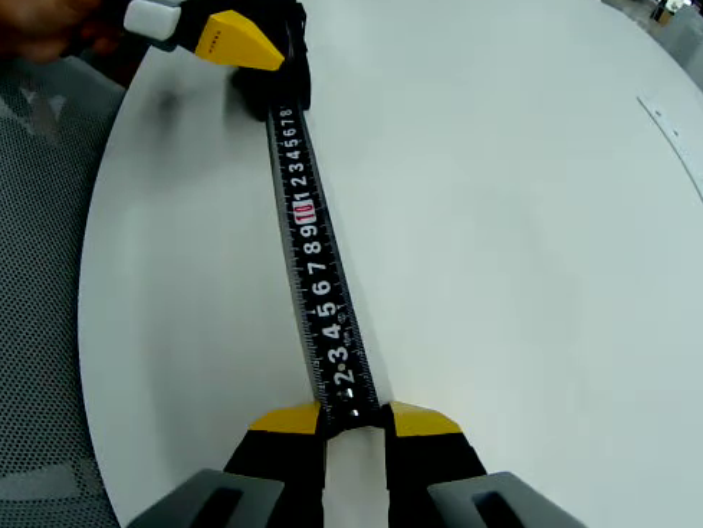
Estimate the camera's range to the blade seen at column 316, row 281.
a: 135 millimeters
b: 62 millimeters
Answer: a
Depth estimate for pixel column 552, row 144, please.
a: 175 millimeters
b: 86 millimeters
c: 356 millimeters
Answer: a
Estimate how far from the lens pixel column 506, row 299 is.
a: 230 millimeters
b: 141 millimeters
Answer: b
depth of pixel column 345, row 499
a: 69 millimeters
b: 112 millimeters
Answer: b
From where this photo was taken, how far away is pixel column 469, row 287?
a: 145 millimeters
b: 80 millimeters
Answer: a
